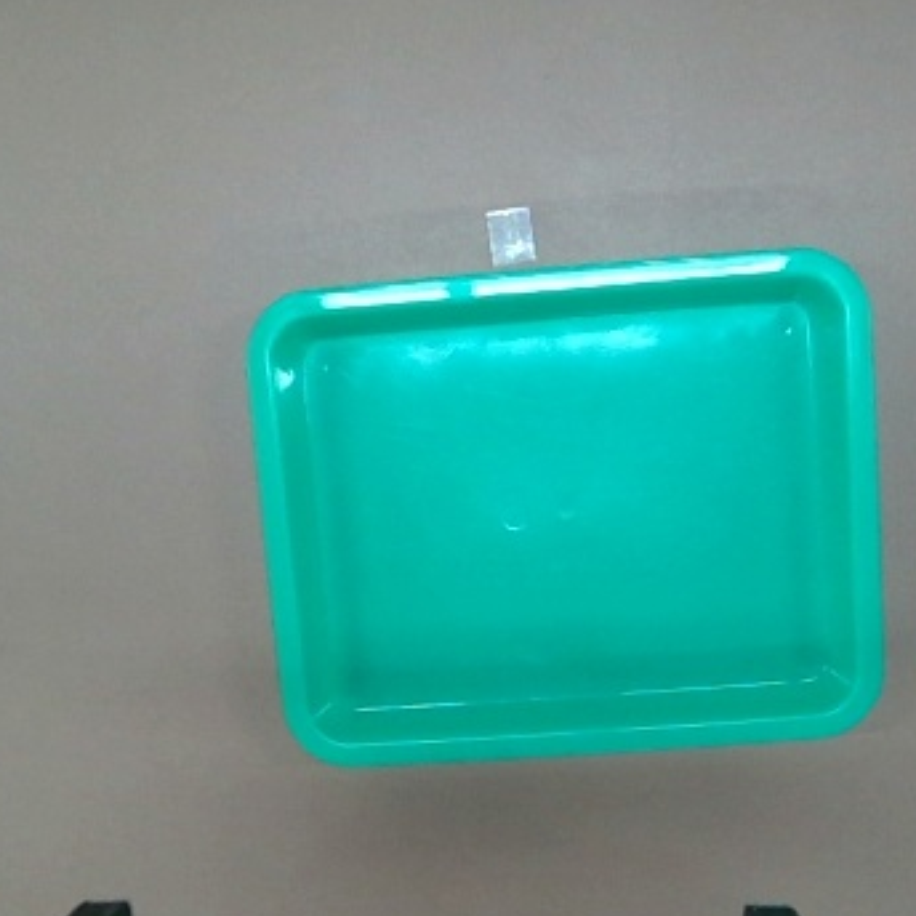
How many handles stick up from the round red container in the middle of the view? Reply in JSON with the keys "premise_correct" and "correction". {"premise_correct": false, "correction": "The container is green and rectangular with rounded corners, and no handles stick up from it."}
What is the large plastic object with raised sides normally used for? Holding or carrying items
Looking at the green tray seen at (299, 528), how wide is it in cm? Answer in a sentence. I'd estimate 33 cm.
Give me the range from the camera to the green tray seen at (299, 528). Report lengths in cm. Tell me briefly. Roughly 57 cm.
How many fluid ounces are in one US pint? 16 fluid ounces
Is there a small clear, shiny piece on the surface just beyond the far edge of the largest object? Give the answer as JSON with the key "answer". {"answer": "yes"}
